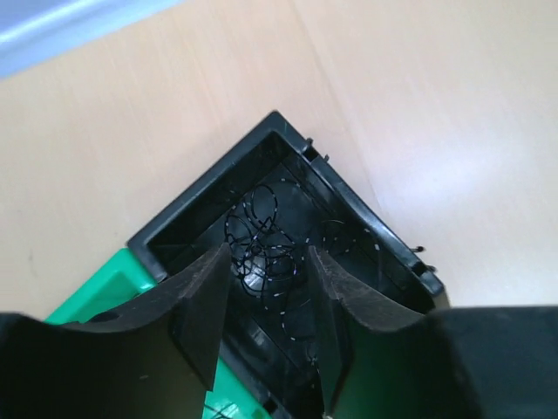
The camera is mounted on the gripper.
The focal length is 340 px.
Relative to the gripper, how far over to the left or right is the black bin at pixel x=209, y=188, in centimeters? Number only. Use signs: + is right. -3.6
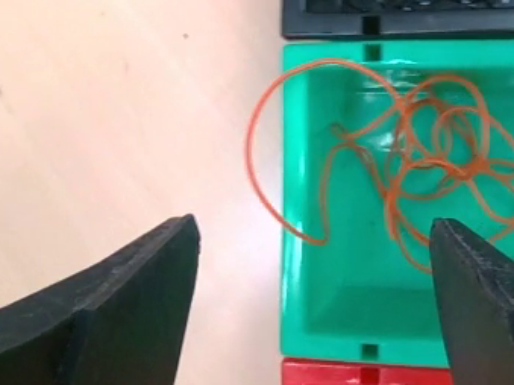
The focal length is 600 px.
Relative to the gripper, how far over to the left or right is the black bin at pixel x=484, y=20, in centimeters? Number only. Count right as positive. 6.0
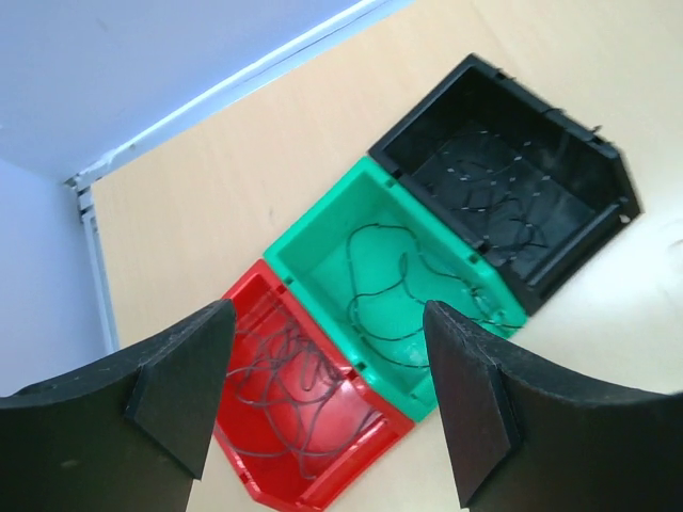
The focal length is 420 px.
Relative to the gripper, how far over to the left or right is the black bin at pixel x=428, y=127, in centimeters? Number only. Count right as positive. 7.9
